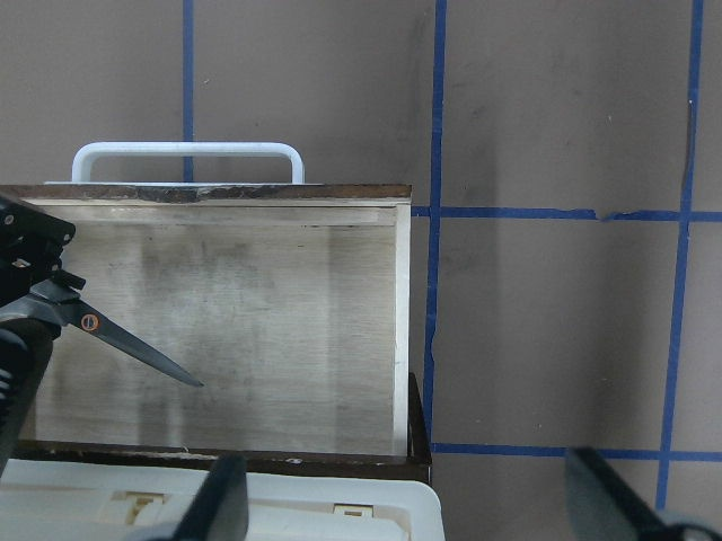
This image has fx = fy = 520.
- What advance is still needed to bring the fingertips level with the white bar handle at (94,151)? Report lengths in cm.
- Around 22.4 cm
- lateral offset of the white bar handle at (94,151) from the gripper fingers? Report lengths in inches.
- 8.1 in left
